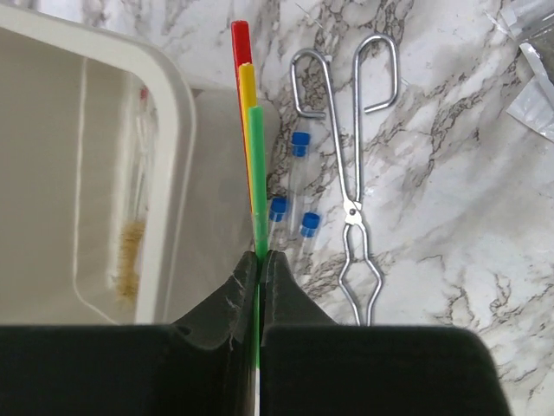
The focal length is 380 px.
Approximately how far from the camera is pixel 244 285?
0.10 meters

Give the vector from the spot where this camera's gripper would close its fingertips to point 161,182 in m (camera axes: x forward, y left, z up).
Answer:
(0.015, 0.046, 0.032)

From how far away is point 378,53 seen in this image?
24.6cm

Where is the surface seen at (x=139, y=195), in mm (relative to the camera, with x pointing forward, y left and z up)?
(372, 135, 12)

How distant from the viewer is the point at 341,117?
0.27 metres

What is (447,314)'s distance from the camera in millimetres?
263

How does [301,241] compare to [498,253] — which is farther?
[301,241]

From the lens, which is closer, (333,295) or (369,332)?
(369,332)

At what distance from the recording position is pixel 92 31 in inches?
6.58

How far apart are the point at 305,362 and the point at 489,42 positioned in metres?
0.25

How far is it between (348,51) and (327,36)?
0.02 meters

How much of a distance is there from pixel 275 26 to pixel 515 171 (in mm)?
191

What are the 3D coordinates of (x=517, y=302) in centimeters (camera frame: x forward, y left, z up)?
(24.0, -15.8, -6.2)

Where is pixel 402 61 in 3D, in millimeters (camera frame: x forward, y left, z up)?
(241, -81, 95)

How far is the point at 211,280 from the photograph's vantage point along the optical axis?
261 millimetres

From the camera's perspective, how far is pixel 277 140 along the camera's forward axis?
0.30 metres

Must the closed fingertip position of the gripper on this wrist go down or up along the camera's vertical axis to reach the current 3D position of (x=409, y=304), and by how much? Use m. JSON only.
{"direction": "down", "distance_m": 0.051}

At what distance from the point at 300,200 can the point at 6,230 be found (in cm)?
24.8

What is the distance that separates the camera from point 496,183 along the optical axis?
9.09 inches

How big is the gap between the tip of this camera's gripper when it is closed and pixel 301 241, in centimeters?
15.9

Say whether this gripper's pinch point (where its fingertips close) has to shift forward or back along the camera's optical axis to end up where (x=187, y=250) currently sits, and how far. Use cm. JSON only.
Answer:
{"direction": "forward", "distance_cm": 5.9}

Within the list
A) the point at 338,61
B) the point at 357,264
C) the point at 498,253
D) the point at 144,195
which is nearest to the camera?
the point at 498,253

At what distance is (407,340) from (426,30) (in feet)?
0.81

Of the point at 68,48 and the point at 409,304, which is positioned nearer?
the point at 68,48

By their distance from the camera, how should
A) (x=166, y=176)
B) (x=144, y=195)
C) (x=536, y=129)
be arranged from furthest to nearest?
(x=144, y=195)
(x=536, y=129)
(x=166, y=176)

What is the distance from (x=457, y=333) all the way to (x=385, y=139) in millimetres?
237

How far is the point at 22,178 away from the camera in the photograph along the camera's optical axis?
0.31 metres
